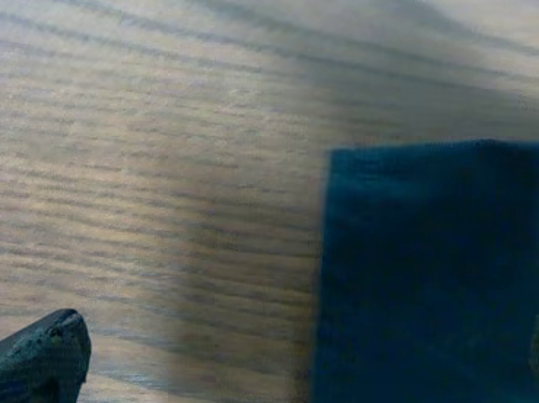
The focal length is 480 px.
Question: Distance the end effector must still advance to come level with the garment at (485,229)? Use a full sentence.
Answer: Only counting the approach direction, the garment at (485,229) is forward of the fingertip plane by 3.3 inches.

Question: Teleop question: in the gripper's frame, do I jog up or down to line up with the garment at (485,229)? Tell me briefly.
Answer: You'd move down.

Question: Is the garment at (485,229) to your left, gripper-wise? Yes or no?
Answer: no

